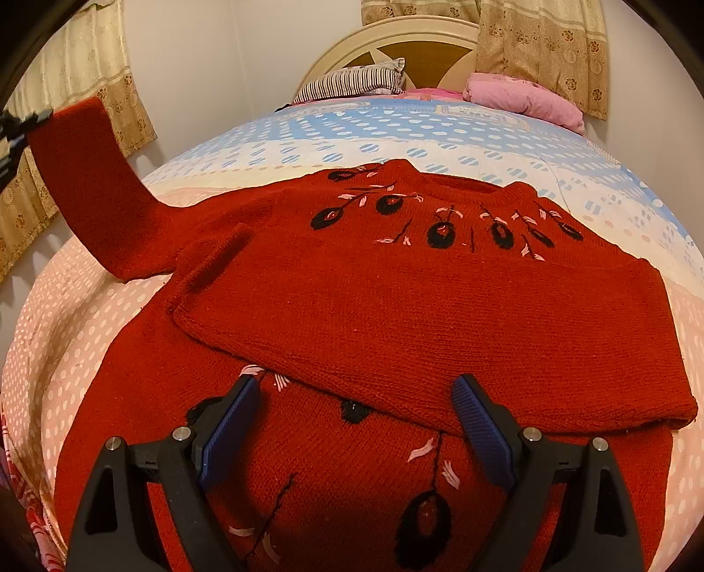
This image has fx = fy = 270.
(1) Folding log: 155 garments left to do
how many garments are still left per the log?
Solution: 155 garments
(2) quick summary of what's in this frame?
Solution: A wrist or hand-held gripper camera looks down at a partly folded red knit top with dark embroidered motifs, laid on a bed with pillows and a headboard, while one sleeve is held up at the left.
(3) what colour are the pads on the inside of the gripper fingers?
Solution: Blue
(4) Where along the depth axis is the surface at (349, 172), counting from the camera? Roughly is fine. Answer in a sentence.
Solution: In camera coordinates, the surface at (349, 172) has a depth of 283 millimetres.
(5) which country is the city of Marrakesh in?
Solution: Morocco
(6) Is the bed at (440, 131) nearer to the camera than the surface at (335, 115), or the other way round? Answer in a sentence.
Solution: Looking at the surface at (335, 115) and the bed at (440, 131), what sits nearer the lens is the bed at (440, 131).
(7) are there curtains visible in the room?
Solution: Yes, there are
